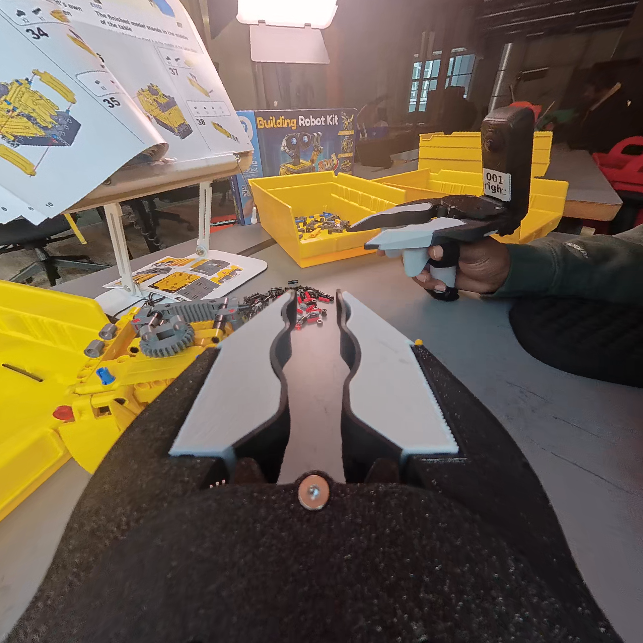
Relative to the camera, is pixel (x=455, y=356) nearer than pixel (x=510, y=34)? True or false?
true

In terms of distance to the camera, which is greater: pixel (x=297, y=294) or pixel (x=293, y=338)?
pixel (x=297, y=294)

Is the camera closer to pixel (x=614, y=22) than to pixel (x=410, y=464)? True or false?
false

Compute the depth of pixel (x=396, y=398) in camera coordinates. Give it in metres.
0.077 m

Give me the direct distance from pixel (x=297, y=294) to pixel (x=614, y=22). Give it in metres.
6.386 m

